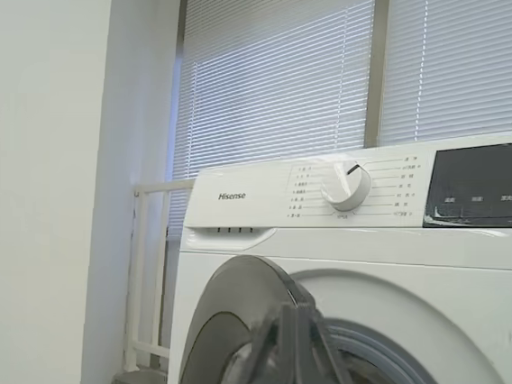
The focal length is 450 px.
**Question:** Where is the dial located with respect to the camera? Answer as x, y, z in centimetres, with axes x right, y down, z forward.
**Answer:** (7.4, -6.5, 48.8)

